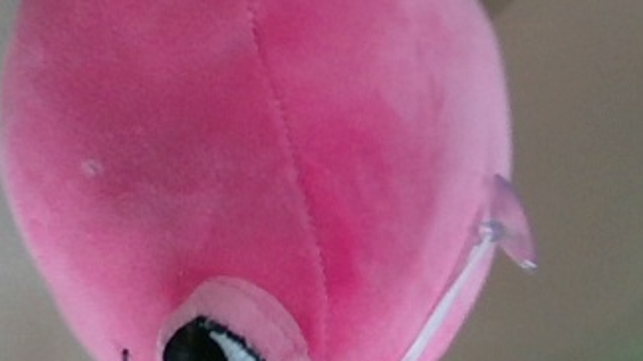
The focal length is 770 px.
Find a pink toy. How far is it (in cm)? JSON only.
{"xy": [255, 108], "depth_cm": 16.0}
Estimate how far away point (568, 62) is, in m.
0.334
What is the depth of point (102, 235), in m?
0.162
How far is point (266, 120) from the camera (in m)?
0.159
